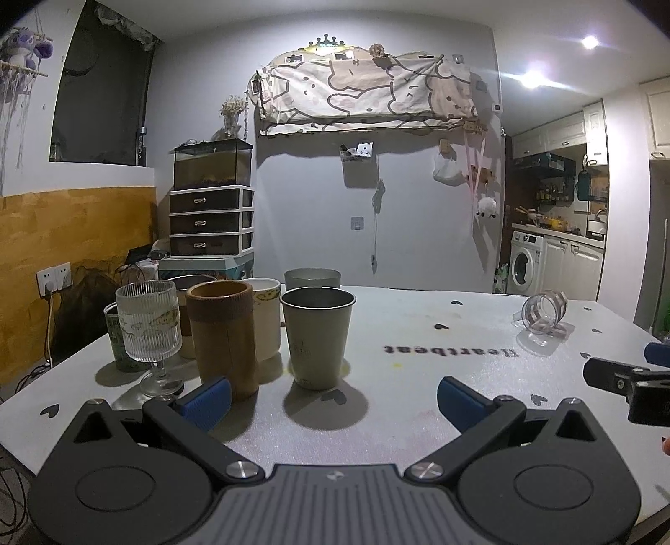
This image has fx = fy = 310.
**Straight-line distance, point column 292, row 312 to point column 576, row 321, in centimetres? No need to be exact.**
approx 64 centimetres

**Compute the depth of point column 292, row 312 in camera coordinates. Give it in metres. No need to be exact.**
Depth: 0.31 metres.

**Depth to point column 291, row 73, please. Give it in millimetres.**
That's 1074 millimetres.

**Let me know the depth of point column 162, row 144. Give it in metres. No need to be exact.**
Point column 162, row 144 sits about 1.22 metres away.

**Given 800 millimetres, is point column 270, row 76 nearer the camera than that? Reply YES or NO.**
NO

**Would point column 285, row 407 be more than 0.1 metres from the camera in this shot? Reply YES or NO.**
YES

